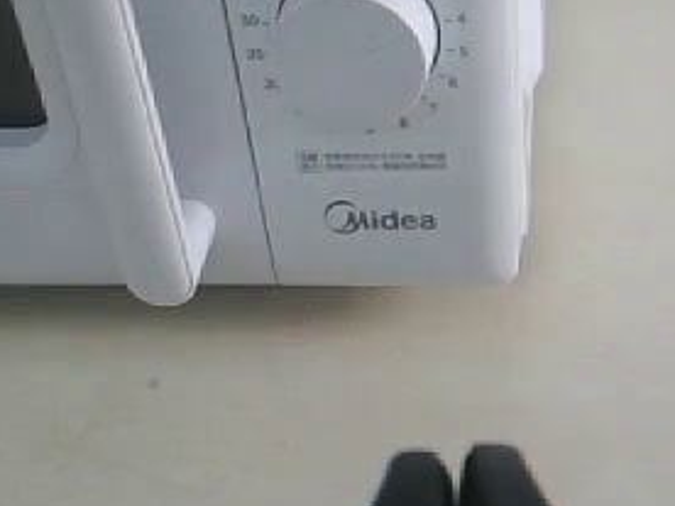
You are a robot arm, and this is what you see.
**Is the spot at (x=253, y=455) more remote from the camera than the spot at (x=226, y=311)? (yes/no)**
No

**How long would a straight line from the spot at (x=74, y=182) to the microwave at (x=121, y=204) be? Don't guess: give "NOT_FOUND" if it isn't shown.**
Roughly 2.4 cm

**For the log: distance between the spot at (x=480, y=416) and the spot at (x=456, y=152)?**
Roughly 8.1 cm

